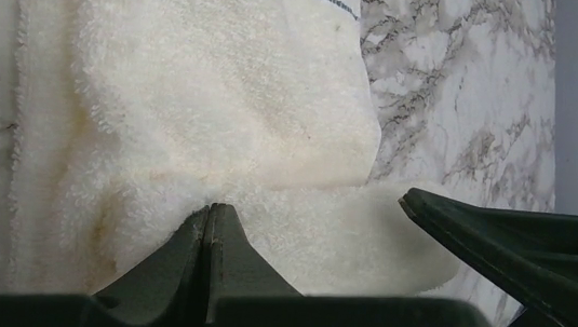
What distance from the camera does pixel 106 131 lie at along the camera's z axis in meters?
0.117

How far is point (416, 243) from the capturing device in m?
0.193

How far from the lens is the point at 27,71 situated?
0.367 feet

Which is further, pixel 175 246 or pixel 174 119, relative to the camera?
pixel 174 119

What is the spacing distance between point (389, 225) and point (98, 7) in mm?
128

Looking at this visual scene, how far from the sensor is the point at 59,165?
11.5cm

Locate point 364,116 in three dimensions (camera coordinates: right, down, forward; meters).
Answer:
(0.031, -0.020, 0.204)

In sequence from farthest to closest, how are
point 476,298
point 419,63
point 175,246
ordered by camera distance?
point 476,298 > point 419,63 > point 175,246

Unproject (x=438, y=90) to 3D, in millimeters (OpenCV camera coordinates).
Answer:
(102, -51, 339)

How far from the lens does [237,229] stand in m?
0.118

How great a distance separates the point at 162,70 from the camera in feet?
0.433

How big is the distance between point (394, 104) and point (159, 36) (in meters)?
0.183

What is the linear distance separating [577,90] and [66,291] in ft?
2.460

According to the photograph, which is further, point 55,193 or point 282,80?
point 282,80

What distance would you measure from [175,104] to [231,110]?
0.91 inches

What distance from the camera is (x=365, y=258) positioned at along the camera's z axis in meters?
0.178

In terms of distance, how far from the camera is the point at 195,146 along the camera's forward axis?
0.140m

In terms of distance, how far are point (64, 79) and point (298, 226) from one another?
0.288 ft

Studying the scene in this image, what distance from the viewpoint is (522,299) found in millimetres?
148

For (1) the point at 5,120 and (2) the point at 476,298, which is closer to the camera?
(1) the point at 5,120

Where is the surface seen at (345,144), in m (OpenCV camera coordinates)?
(0.022, -0.008, 0.195)

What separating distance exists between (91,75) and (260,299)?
9.8 centimetres

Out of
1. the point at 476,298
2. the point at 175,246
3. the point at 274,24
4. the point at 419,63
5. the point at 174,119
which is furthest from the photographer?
the point at 476,298
